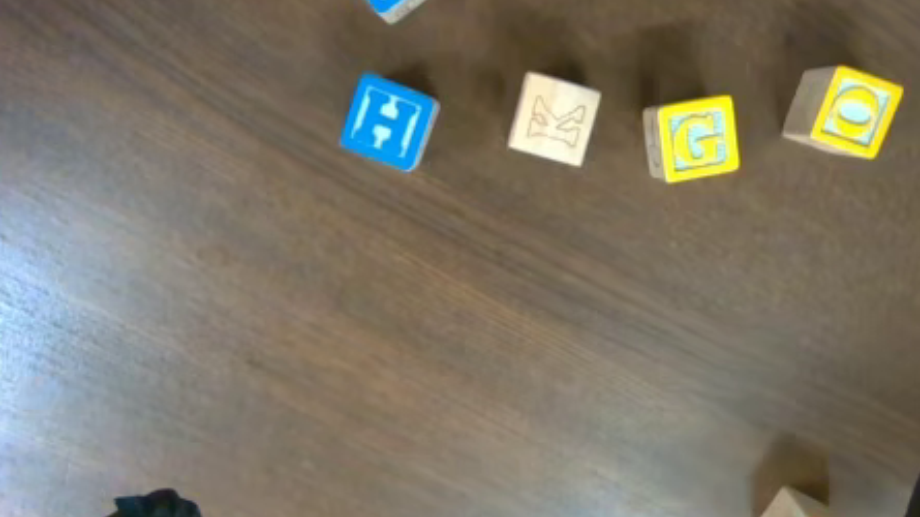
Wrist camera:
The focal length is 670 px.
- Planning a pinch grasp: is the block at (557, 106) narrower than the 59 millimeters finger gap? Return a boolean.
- true
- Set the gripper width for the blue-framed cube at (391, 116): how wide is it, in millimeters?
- Roughly 31 millimeters.
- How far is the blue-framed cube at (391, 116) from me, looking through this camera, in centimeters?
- 26.3 centimeters, roughly.
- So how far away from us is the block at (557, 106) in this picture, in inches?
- Its depth is about 10.4 inches.
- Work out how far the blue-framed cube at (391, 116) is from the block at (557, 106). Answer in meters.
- Somewhere around 0.065 meters.
